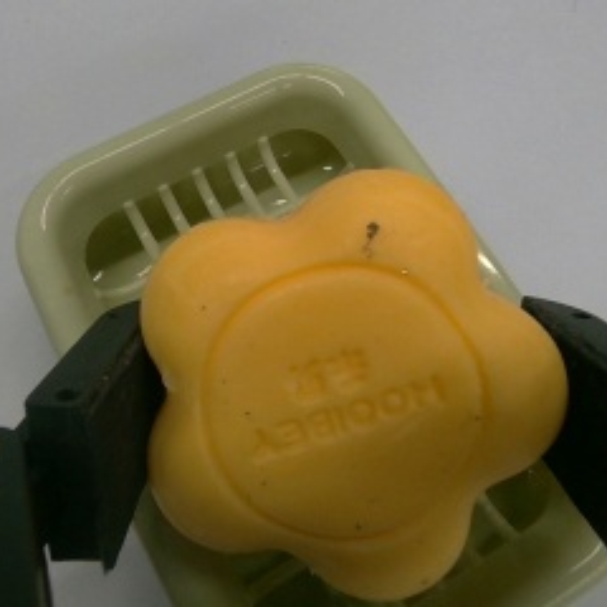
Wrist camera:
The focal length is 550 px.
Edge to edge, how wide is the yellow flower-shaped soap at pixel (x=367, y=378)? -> 5.2 centimetres
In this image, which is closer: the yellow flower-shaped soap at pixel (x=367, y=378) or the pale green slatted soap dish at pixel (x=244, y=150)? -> The yellow flower-shaped soap
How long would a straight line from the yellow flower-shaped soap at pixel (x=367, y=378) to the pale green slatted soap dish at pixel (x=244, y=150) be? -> 8.0 centimetres
